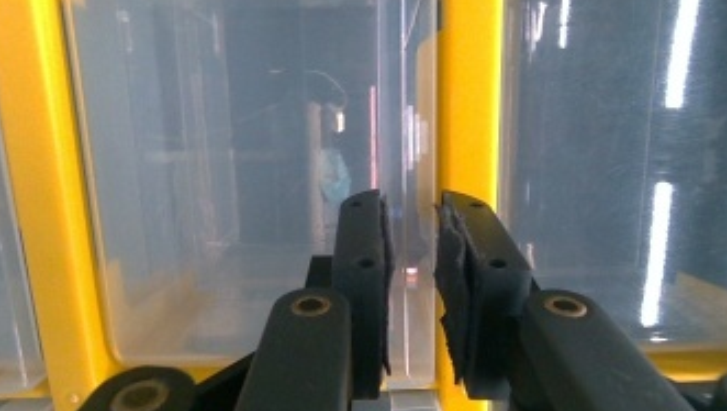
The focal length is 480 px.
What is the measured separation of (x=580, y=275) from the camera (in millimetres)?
193

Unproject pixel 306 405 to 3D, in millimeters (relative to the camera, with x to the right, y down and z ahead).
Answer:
(-6, 23, 53)

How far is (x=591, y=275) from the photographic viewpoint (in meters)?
0.193

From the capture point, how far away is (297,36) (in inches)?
6.75

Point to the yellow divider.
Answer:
(471, 75)

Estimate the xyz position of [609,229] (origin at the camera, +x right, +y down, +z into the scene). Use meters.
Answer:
(0.100, 0.010, 0.191)

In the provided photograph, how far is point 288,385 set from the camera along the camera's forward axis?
0.056 metres

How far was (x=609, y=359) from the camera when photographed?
0.197 feet

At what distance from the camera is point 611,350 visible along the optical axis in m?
0.062

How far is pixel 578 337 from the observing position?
0.211 ft

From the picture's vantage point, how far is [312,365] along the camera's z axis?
60 mm
